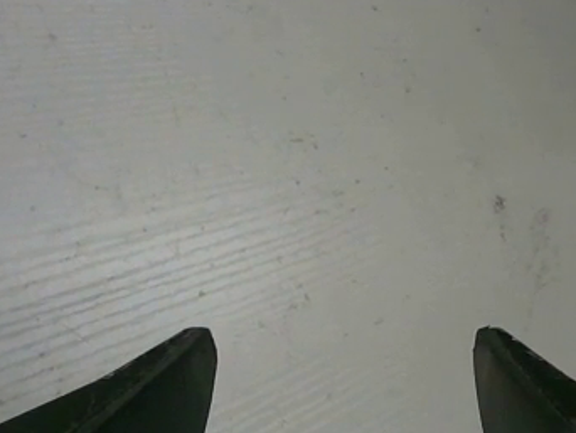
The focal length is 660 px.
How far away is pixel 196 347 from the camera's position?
0.139 m

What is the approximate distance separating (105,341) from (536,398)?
0.168 metres

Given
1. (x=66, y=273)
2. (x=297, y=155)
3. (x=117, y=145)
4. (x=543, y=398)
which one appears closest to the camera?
(x=543, y=398)

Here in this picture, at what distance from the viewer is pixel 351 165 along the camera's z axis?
0.302 meters

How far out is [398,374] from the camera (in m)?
0.274

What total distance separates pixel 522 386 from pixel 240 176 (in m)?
0.189

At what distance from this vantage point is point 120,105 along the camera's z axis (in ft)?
0.865

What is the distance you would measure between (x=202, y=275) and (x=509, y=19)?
0.262 metres

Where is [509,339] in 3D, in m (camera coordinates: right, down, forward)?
(0.045, 0.025, 0.127)

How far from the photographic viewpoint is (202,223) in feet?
0.854

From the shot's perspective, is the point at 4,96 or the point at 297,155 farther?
the point at 297,155

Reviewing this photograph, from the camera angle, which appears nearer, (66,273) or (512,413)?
(512,413)

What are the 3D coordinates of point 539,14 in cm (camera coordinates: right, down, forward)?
(16.1, -12.9, 41.4)

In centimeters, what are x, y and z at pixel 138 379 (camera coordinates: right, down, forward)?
(-2.5, 2.7, 11.1)

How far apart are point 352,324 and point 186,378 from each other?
150 mm

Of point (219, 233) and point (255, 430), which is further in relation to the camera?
point (219, 233)

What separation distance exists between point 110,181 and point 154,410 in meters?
0.151

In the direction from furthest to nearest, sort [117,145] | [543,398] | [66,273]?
[117,145]
[66,273]
[543,398]

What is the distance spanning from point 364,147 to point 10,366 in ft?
0.575

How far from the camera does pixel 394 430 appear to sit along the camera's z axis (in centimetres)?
26.3

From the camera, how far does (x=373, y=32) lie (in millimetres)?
339

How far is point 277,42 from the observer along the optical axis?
1.013 feet

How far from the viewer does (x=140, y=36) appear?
27.9cm
